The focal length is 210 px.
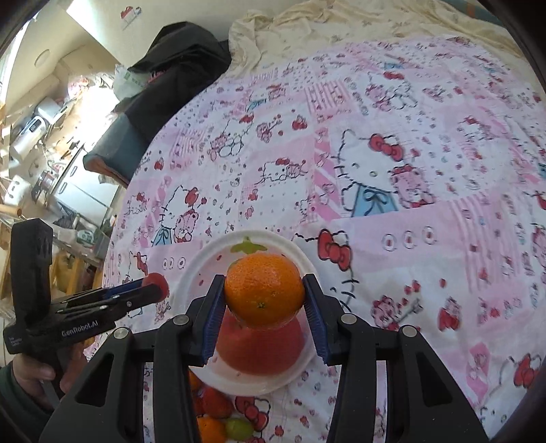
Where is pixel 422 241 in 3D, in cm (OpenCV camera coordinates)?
(15.4, 1.4, 16.1)

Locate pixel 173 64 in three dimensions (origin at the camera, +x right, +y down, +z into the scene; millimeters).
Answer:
(-448, -797, 729)

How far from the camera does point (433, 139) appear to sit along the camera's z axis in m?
0.192

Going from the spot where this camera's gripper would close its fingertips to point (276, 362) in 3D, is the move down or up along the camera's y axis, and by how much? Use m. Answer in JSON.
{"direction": "down", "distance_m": 0.080}

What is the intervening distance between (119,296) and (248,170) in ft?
0.845

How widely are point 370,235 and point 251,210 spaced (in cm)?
15.7

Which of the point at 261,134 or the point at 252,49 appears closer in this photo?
the point at 261,134

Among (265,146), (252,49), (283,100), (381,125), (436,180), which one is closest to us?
(436,180)

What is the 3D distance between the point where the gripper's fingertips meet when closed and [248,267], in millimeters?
29

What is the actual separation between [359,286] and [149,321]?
32.1 centimetres

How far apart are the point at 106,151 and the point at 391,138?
61.8 centimetres

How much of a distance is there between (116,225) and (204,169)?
25.5 centimetres

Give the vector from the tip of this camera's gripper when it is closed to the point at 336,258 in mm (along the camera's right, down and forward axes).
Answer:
(72, -4, 74)

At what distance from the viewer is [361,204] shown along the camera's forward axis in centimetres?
21.0

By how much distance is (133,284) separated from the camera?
192 mm

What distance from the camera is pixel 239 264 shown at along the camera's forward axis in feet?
0.362

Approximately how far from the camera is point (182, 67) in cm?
72.0

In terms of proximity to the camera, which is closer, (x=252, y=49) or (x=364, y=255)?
(x=364, y=255)

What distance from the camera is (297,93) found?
37.4cm

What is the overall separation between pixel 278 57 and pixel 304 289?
88.3 cm

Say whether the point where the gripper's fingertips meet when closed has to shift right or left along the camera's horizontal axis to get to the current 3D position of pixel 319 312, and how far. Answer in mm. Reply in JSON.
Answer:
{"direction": "right", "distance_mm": 22}

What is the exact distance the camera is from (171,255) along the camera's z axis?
0.313 meters

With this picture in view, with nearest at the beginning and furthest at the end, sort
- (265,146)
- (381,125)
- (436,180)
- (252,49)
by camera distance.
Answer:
(436,180) → (381,125) → (265,146) → (252,49)

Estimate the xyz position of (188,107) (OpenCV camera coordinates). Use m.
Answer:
(-0.214, -0.336, 0.499)

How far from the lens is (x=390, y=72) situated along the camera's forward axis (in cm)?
27.6

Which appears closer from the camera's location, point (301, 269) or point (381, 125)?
point (301, 269)

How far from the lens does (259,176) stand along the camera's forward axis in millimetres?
312
